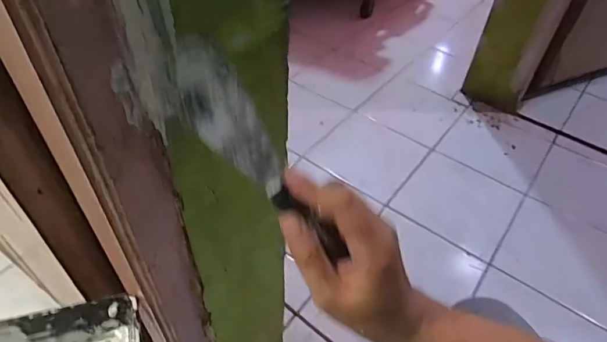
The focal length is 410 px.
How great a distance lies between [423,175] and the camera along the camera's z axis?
121.8cm

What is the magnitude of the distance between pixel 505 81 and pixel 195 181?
146.5cm

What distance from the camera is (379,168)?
120.8cm

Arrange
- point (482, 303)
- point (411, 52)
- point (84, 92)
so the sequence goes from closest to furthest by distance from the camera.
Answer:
point (84, 92) < point (482, 303) < point (411, 52)

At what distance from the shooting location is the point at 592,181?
1.392 m

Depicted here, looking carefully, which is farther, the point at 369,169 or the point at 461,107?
the point at 461,107

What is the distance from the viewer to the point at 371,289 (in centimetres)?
28.4

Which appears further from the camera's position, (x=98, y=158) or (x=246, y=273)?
(x=246, y=273)

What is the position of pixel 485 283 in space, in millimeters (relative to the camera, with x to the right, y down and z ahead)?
(470, 291, 1065)

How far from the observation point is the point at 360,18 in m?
2.038

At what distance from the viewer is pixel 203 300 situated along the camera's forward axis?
1.533ft

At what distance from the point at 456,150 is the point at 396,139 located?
26.0 centimetres

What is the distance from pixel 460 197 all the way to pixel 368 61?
874 mm

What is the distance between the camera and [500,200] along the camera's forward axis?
1.196 m

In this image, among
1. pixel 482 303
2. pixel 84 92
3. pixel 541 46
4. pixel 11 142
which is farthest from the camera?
pixel 541 46

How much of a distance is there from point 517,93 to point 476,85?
5.87 inches

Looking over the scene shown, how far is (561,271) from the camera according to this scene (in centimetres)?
108.9

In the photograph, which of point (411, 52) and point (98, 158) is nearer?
point (98, 158)

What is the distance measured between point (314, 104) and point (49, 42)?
1.401 meters

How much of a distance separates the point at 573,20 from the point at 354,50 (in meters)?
0.853

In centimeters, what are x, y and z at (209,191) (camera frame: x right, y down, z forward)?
(-8.7, 1.9, 38.0)

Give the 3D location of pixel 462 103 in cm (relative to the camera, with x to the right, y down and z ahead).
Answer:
(60.8, -25.9, 157.3)

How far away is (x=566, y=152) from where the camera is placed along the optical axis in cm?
141.3
